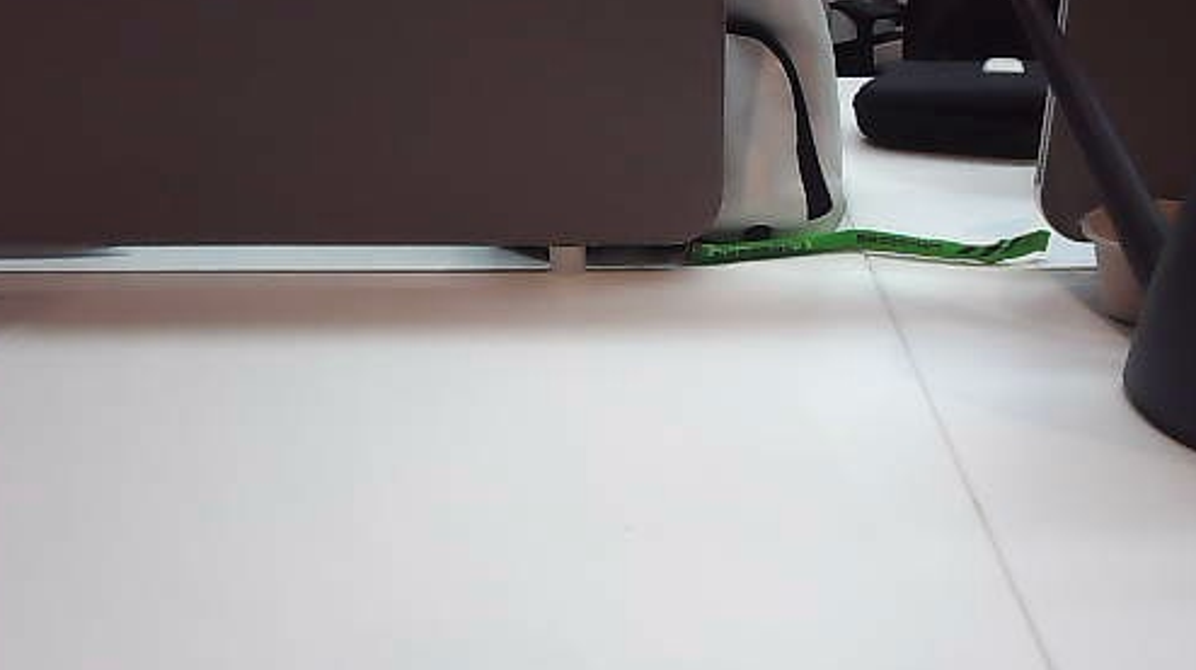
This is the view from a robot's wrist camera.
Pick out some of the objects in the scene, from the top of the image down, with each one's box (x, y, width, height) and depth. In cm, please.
1. black pouch: [855, 60, 191, 100]; 102.2 cm
2. green lanyard: [685, 227, 366, 39]; 76.6 cm

